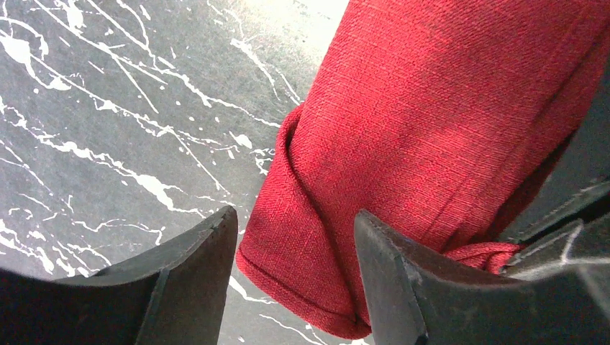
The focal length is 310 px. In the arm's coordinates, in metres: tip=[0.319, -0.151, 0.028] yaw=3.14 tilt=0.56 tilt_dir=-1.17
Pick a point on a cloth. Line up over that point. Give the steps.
Cloth: pixel (447, 100)
Spot straight below the gripper: (294, 212)
Error right in the image ≈ 0.061 m
Error up in the image ≈ 0.054 m
Image right, in the arm's axes = (cos(yaw), sin(yaw)) = (cos(3.14), sin(3.14)) = (-1.000, 0.002)
Image up, in the arm's axes = (-sin(yaw), cos(yaw)) = (-0.002, -1.000)
Move = error right × image right + error up × image up = 0.061 × (-1.000, 0.002) + 0.054 × (-0.002, -1.000) = (-0.061, -0.054) m
Goal = tip + move = (0.319, -0.151) + (-0.061, -0.054) = (0.258, -0.205) m
Length of the move = √((-0.061)² + (-0.054)²) = 0.081 m
Lined up before the move (within 0.02 m)? 0.081 ≥ 0.02, so no
